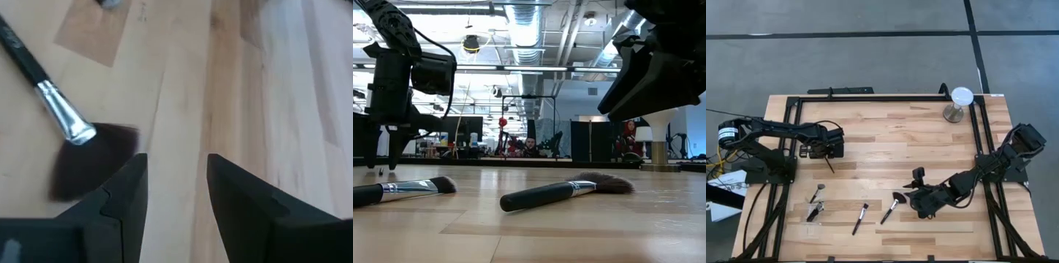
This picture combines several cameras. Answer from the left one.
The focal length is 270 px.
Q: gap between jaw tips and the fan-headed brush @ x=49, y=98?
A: approximately 96 millimeters
